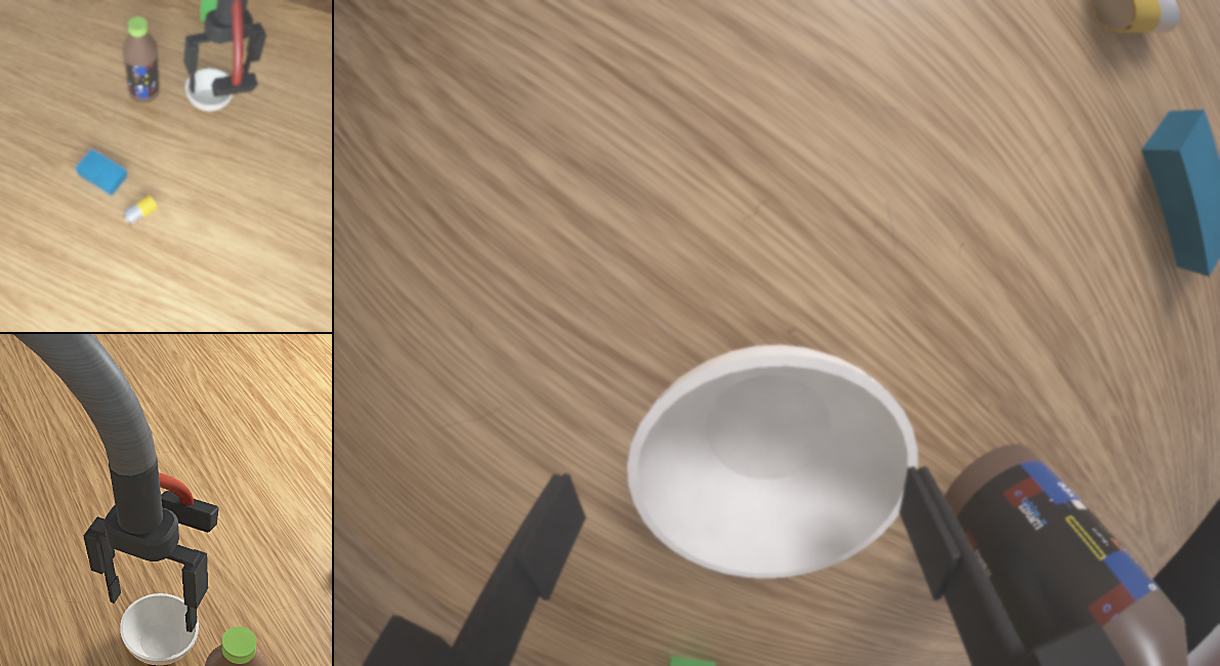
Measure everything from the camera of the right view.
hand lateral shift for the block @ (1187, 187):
199 mm right
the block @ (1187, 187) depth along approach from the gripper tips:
34 mm
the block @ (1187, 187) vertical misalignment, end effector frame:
102 mm up
